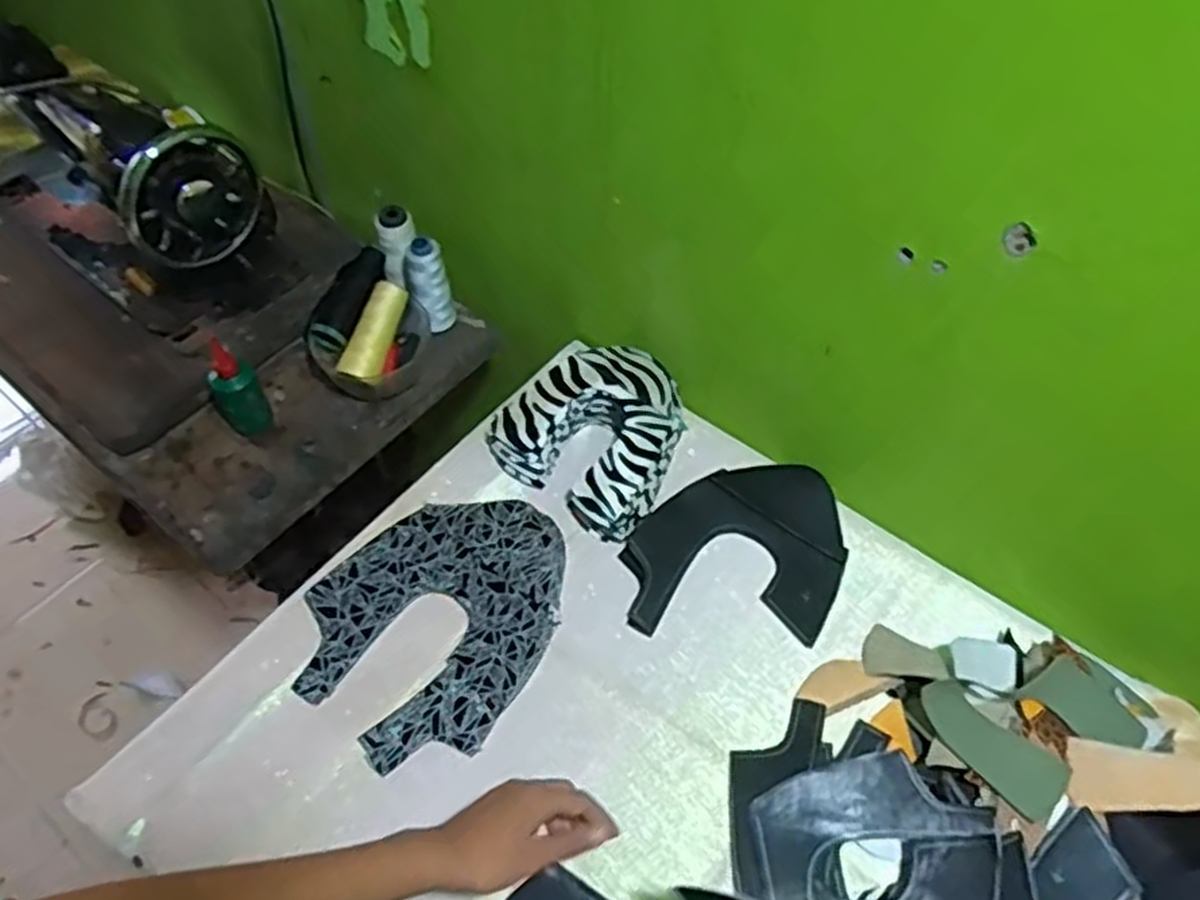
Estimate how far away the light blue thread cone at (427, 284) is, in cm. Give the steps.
Opposite edges: (415, 237), (441, 333)
Physical span ~ 10.7 cm
Apparent span = sqrt((441 - 415)**2 + (333 - 237)**2) = 99 px
Focal length ~ 820 px
Depth = focal length * physical span / apparent span = 820 * 10.7 / 99 = 88.6 cm
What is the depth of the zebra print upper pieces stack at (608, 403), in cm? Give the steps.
Opposite edges: (502, 404), (651, 510)
Physical span ~ 18.0 cm
Apparent span = sqrt((651 - 502)**2 + (510 - 404)**2) = 183 px
Depth = focal length * physical span / apparent span = 820 * 18.0 / 183 = 80.7 cm
